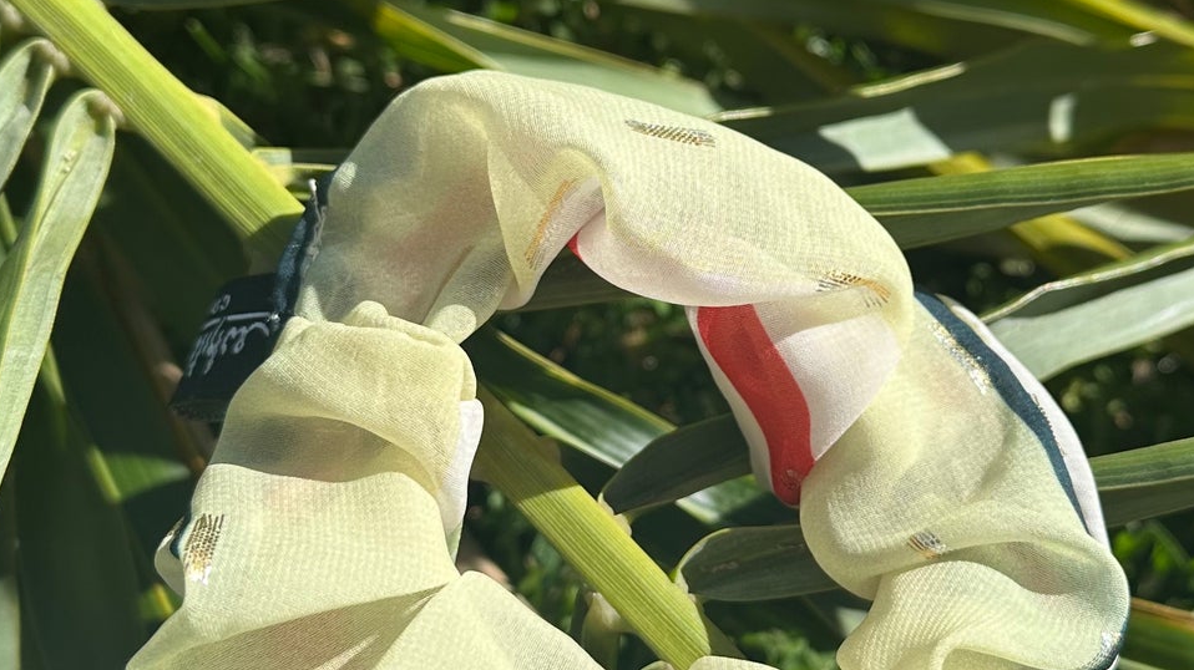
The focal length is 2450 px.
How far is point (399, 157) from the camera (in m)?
0.245
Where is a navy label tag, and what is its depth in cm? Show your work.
Pixel: (246, 323)
Edge pixels: (186, 415), (324, 182)
Apparent span = √((324 - 186)² + (415 - 182)²) = 271 px
Actual span ≈ 2.8 cm
Depth = focal length · actual span / apparent span = 2450 · 2.8 / 271 = 25.3 cm
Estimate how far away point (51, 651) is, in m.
0.283
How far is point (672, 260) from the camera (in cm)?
23.9
